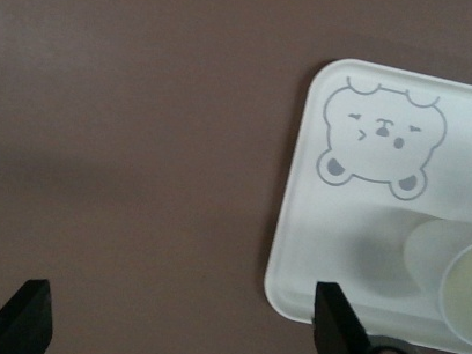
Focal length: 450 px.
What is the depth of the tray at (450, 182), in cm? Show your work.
Actual span ≈ 22.3 cm
Opposite edges: (417, 344), (470, 85)
Span in pixels = √((470 - 417)² + (344 - 85)²) = 264 px
Distance = focal length × actual span / span in pixels = 450 × 22.3 / 264 = 38.0 cm
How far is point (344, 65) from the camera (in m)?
0.362
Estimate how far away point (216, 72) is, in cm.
36.9
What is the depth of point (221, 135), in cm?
37.4
